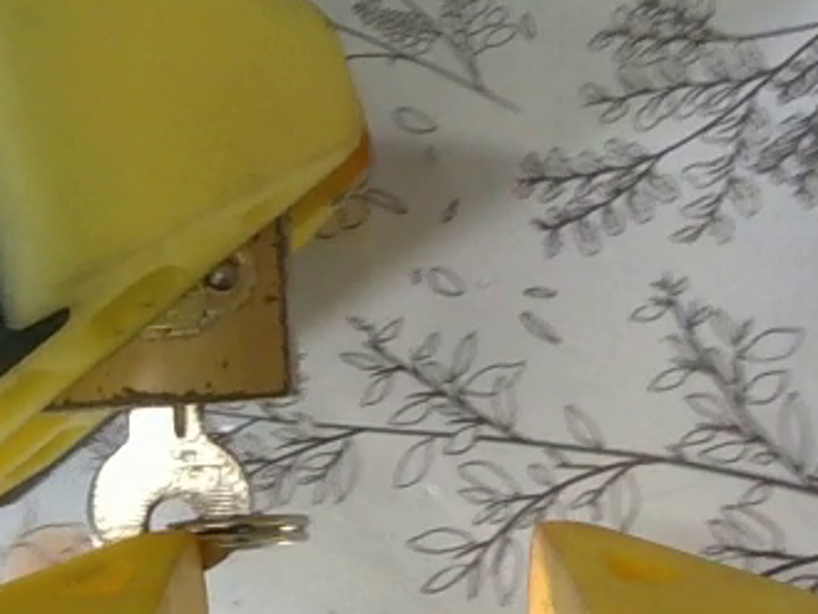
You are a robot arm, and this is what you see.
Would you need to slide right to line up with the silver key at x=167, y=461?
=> no
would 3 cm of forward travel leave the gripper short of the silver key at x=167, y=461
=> no
